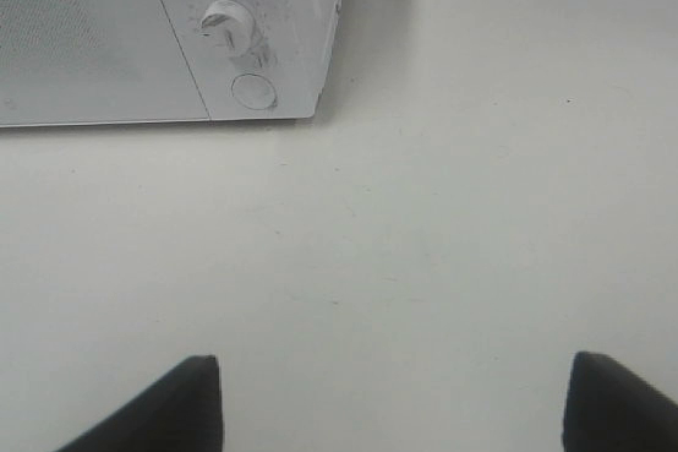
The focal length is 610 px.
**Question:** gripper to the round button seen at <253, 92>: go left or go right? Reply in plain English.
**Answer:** To center on the round button seen at <253, 92>, the arm must translate left.

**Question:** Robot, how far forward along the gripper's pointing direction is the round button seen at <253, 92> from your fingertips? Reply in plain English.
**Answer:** Ignoring sideways offset, the round button seen at <253, 92> is ahead of the fingertips along the tool axis by 42.0 centimetres.

